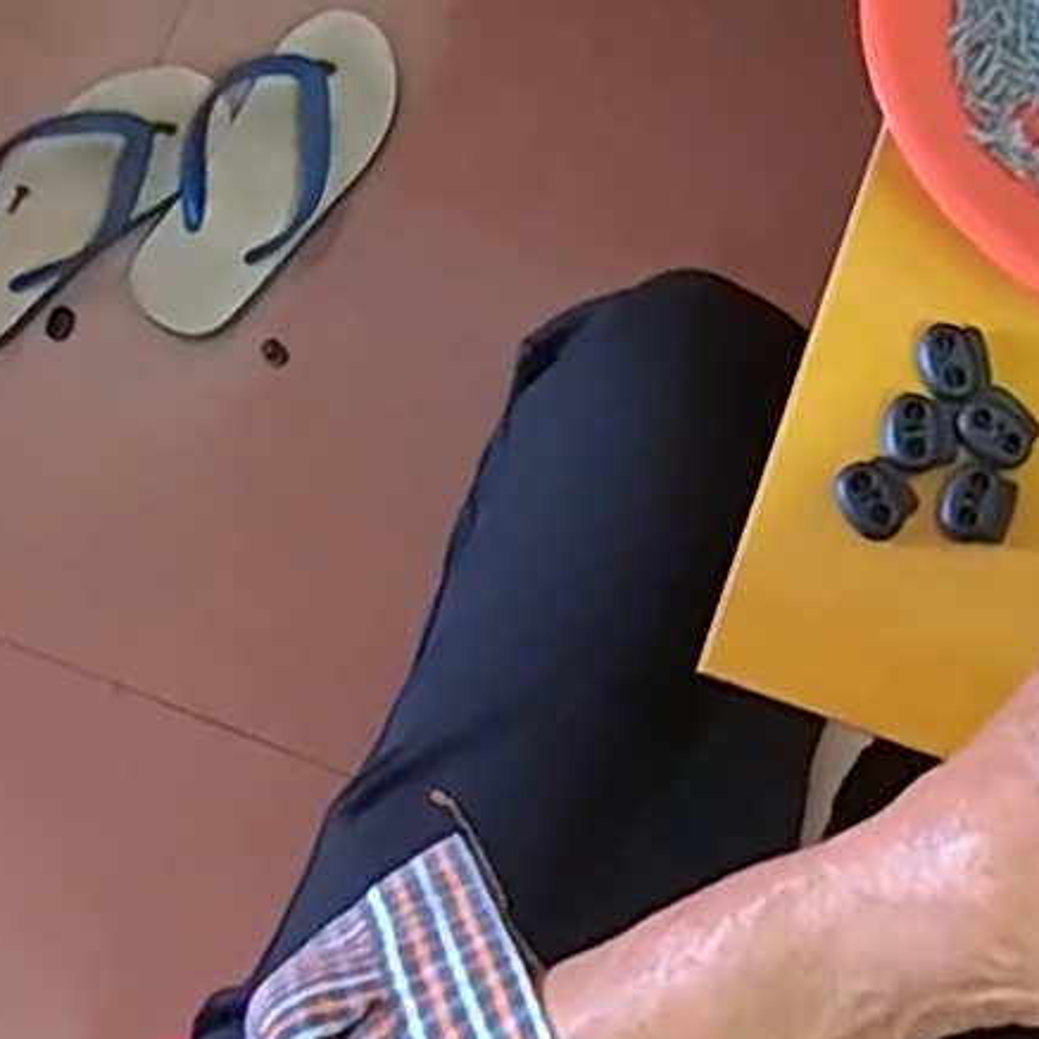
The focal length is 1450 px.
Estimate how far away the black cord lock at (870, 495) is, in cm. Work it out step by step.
Edge pixels: (842, 469), (904, 525)
Physical span ≈ 2.3 cm
Apparent span = √((904 − 842)² + (525 − 469)²) = 84 px
Depth = focal length × physical span / apparent span = 1450 × 2.3 / 84 = 39.7 cm
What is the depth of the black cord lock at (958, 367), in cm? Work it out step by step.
Edge pixels: (954, 323), (954, 402)
Physical span ≈ 2.2 cm
Apparent span = 402 − 323 = 79 px
Depth = focal length × physical span / apparent span = 1450 × 2.2 / 79 = 40.4 cm
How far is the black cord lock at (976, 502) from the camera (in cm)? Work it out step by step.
Edge pixels: (974, 461), (974, 543)
Physical span ≈ 2.2 cm
Apparent span = 543 − 461 = 82 px
Depth = focal length × physical span / apparent span = 1450 × 2.2 / 82 = 38.9 cm
